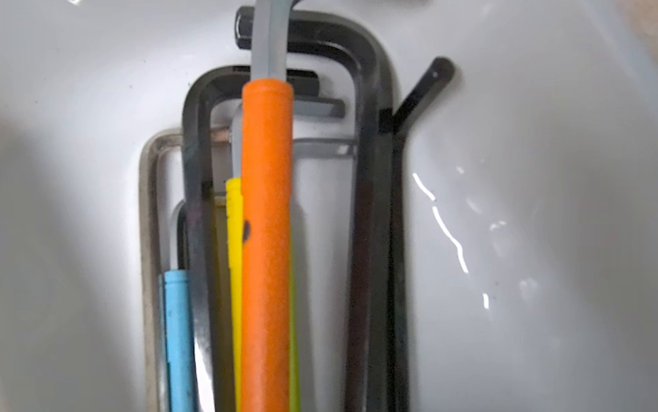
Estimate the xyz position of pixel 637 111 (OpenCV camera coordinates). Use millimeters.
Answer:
(55, -15, 98)

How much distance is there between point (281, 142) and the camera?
9.0 cm

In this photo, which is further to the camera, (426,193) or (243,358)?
(426,193)

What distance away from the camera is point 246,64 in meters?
0.140

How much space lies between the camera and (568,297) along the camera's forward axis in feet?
0.403

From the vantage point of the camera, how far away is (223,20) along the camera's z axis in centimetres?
13.8

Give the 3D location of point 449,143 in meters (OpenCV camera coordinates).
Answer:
(0.031, -0.015, 0.135)

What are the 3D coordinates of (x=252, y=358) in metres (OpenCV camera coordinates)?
(-0.014, 0.026, 0.080)

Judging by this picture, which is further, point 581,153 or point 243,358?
point 581,153

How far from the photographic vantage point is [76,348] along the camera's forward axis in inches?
4.23

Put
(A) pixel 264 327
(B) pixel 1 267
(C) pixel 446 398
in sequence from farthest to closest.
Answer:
(C) pixel 446 398, (B) pixel 1 267, (A) pixel 264 327

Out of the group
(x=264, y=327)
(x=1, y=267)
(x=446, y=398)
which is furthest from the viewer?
(x=446, y=398)

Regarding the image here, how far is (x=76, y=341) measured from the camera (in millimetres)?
108

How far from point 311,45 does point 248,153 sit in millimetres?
61

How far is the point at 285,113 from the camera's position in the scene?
0.092 metres

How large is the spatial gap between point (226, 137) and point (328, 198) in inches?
1.35

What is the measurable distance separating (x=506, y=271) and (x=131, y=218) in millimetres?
104

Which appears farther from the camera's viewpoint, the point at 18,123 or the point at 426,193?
the point at 426,193

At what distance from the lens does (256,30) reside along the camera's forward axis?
98mm

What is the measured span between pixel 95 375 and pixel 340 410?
0.217 ft

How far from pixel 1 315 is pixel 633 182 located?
0.145m

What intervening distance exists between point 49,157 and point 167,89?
0.125 feet

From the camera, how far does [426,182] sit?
0.144 m
